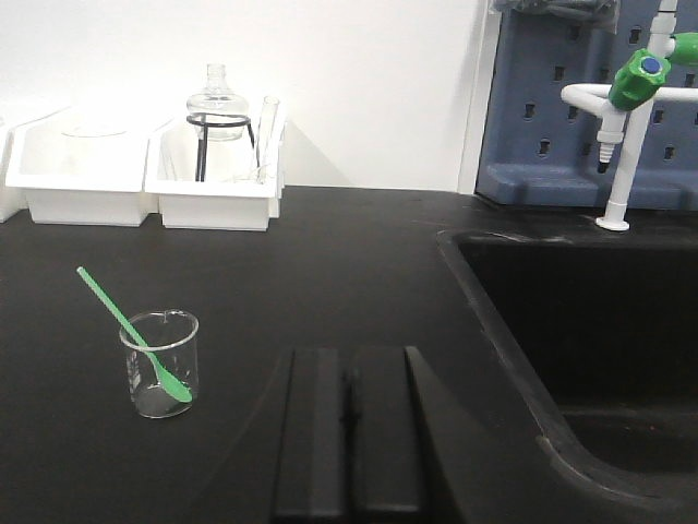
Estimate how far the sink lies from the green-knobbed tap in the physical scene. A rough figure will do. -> About 0.38 m.
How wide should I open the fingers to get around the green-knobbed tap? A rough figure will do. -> 0.04 m
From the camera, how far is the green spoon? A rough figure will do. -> Roughly 0.36 m from the viewpoint.
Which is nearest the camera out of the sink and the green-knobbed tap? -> I'd say the green-knobbed tap.
